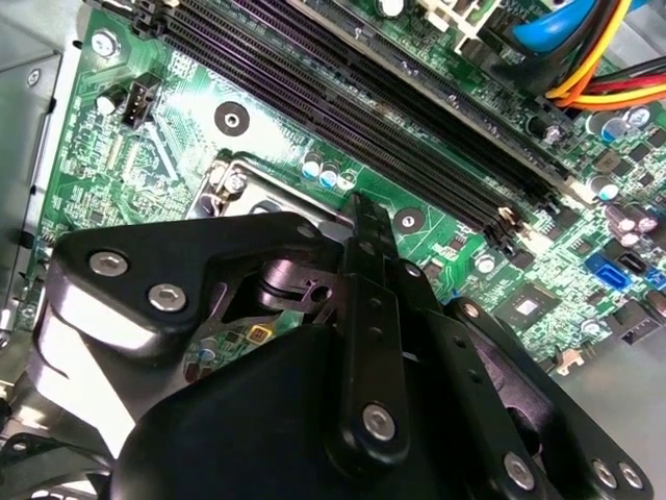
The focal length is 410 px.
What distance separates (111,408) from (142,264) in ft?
0.082

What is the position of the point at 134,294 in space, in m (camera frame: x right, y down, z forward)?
(-0.033, 0.008, 0.069)

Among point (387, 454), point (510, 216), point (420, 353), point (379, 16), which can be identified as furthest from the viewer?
point (510, 216)

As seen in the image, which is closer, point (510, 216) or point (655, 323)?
point (510, 216)

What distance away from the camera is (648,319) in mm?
172

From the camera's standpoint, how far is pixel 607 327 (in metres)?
0.190

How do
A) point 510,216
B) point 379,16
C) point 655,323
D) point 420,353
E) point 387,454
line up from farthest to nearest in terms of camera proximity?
point 655,323 → point 510,216 → point 379,16 → point 420,353 → point 387,454

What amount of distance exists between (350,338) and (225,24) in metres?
0.097

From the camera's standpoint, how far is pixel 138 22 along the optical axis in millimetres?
111

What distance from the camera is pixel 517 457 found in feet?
0.229

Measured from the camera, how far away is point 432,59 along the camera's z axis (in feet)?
0.422

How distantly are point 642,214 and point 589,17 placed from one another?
0.311 ft

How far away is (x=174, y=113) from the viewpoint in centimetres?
13.9

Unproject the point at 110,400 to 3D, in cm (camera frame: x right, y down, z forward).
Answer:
(-3.6, 2.5, 6.6)

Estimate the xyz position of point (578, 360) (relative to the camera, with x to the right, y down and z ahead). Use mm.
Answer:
(118, 55, 195)

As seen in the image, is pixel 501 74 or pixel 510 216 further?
pixel 510 216

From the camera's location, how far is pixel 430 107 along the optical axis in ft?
0.428

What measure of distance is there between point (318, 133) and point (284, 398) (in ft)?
0.304

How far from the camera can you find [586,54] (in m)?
0.090

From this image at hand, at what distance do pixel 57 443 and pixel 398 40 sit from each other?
19.2 cm

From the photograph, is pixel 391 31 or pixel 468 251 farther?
pixel 468 251

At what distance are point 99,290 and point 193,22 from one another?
8.9 cm

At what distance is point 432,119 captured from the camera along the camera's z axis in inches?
5.29
